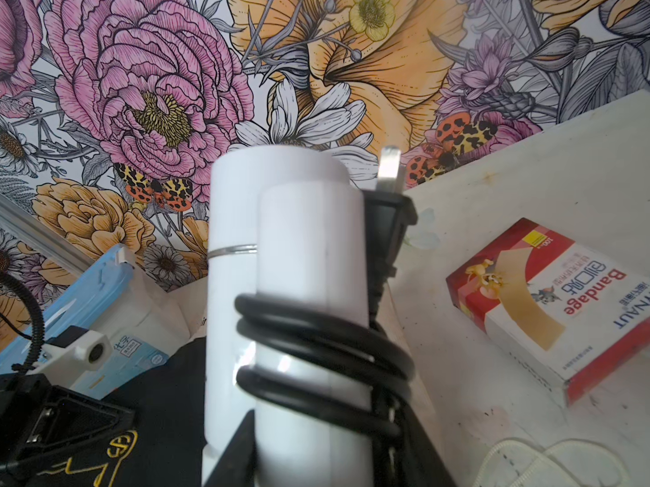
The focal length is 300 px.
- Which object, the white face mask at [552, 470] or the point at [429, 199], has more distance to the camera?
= point at [429, 199]
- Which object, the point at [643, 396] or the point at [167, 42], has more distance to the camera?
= point at [167, 42]
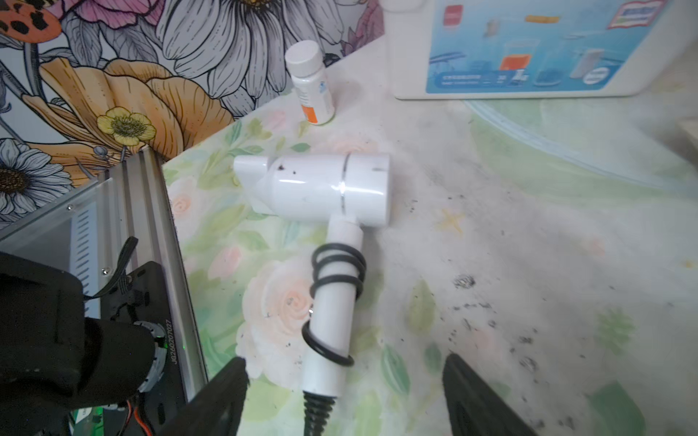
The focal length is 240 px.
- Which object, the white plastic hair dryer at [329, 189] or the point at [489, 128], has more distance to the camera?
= point at [489, 128]
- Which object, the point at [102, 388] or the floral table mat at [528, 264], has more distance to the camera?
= floral table mat at [528, 264]
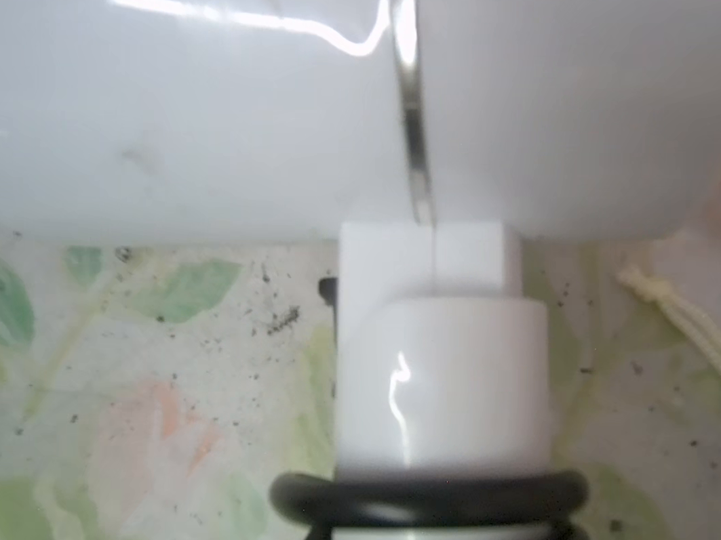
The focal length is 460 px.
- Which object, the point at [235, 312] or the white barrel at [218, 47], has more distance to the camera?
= point at [235, 312]
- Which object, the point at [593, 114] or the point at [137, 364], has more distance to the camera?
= point at [137, 364]
